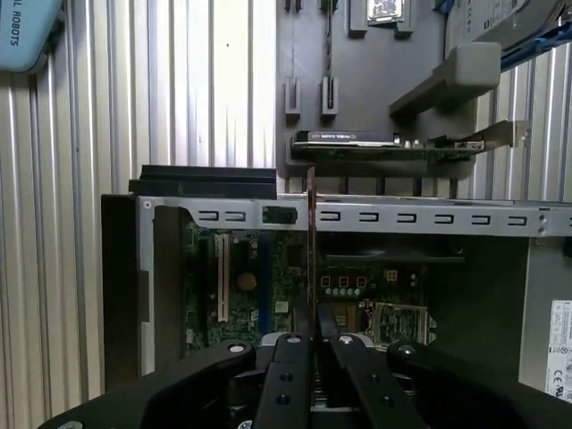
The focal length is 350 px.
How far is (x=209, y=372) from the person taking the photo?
0.335 ft

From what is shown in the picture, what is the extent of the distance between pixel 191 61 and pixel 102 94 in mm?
97

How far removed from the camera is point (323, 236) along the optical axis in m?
0.228

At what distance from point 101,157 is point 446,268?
359mm

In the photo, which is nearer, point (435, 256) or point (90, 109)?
point (435, 256)

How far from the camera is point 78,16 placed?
34.9 centimetres

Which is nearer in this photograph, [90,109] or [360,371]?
[360,371]

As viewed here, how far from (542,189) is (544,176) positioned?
0.014 meters

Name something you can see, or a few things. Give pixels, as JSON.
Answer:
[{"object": "ram", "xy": [309, 251]}]

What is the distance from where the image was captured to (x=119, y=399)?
0.087 m

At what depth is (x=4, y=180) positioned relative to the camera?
14.18 inches

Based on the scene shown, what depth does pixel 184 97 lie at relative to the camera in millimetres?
358

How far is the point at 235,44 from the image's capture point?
356mm

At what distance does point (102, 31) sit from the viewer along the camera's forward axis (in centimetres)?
35.1

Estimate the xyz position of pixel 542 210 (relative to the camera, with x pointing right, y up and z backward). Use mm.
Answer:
(150, 5, -205)

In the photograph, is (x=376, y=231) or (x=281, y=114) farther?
(x=281, y=114)

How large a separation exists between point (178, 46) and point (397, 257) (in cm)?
29.9

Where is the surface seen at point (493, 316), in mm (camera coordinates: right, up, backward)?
(152, -72, -257)
